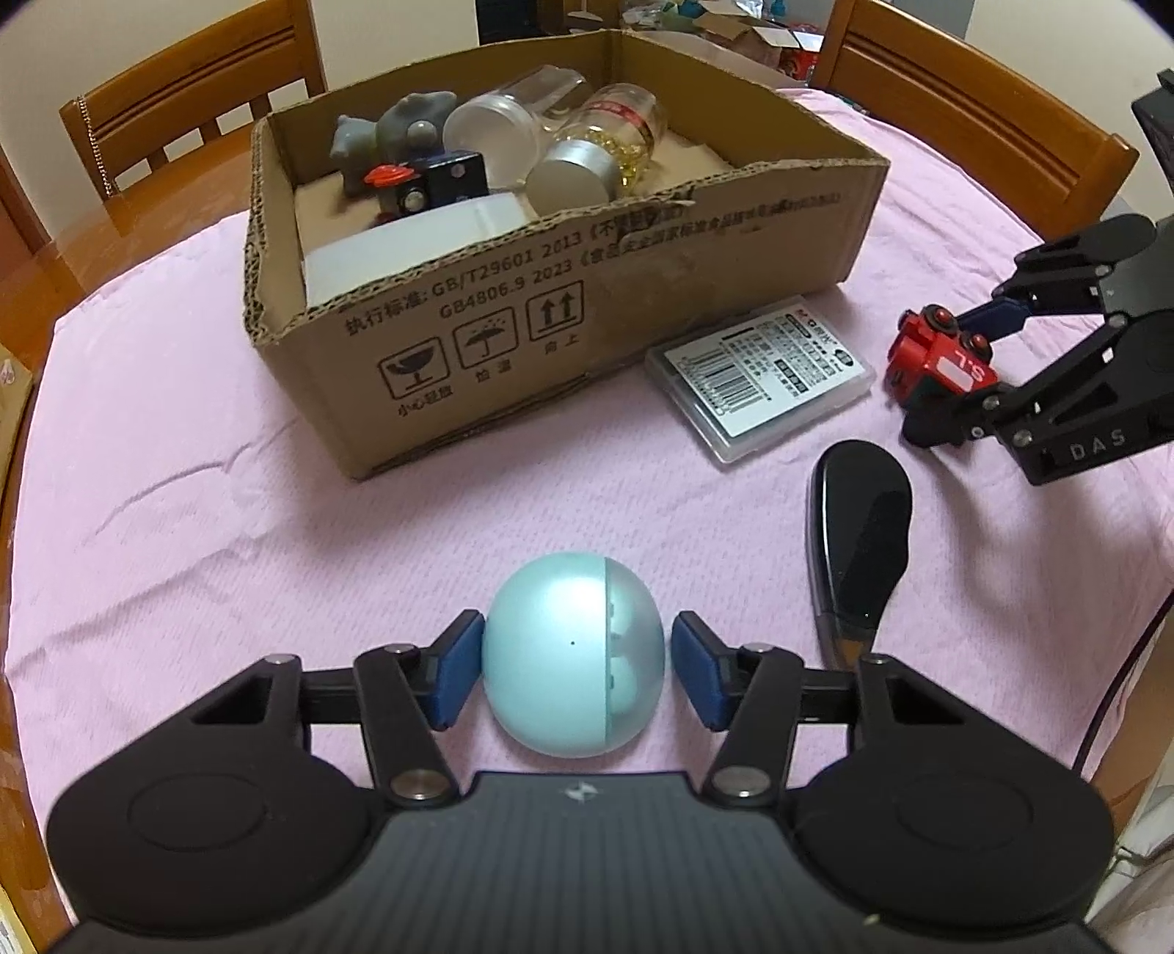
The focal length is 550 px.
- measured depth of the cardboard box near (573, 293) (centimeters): 16.3
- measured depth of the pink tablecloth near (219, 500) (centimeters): 18.2
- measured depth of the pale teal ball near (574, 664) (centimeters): 12.7
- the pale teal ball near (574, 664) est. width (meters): 0.048
